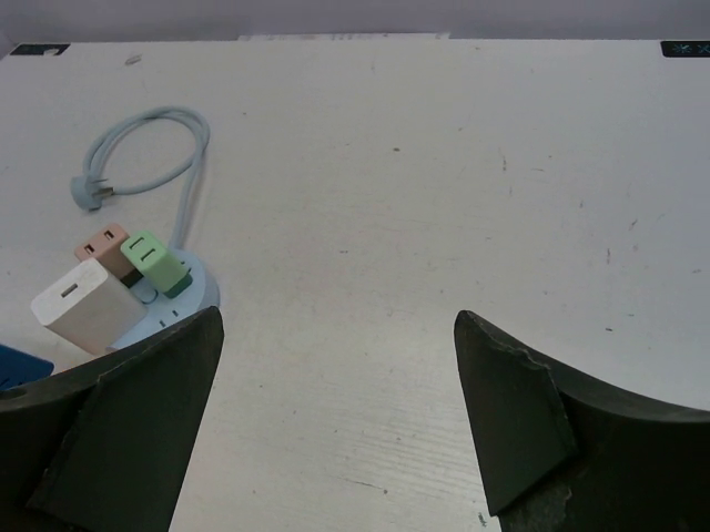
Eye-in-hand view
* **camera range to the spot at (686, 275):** 13 inches
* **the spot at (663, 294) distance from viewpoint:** 13 inches
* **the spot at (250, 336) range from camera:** 14 inches
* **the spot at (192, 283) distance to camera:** 15 inches
